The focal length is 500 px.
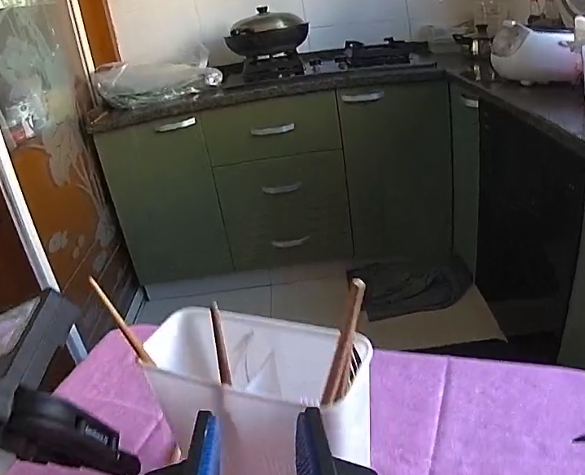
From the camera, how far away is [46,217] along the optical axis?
1.367 metres

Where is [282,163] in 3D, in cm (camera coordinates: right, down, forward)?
(-3.4, -26.5, 178.2)

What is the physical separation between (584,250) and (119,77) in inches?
62.70

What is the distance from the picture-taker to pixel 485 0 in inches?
77.24

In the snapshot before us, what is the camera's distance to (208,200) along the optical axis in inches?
72.52

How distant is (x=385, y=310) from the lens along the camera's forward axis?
1.784 meters

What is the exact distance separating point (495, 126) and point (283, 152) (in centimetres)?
75.0

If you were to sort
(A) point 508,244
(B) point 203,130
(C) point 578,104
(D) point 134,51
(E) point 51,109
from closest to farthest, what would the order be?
(C) point 578,104 < (A) point 508,244 < (E) point 51,109 < (B) point 203,130 < (D) point 134,51

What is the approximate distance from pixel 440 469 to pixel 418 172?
1.538 meters

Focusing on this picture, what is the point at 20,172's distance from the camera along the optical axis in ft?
4.135

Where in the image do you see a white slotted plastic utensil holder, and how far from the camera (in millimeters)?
(268,422), 273 millimeters

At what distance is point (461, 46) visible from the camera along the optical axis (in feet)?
6.192

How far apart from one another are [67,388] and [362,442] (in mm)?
382

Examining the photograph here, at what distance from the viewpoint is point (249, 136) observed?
68.15 inches

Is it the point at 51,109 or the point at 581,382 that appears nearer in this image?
the point at 581,382

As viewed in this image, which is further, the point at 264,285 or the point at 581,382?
the point at 264,285

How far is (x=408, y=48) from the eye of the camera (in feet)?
6.229

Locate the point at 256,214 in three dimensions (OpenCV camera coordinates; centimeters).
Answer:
(-13.4, -8.6, 187.5)
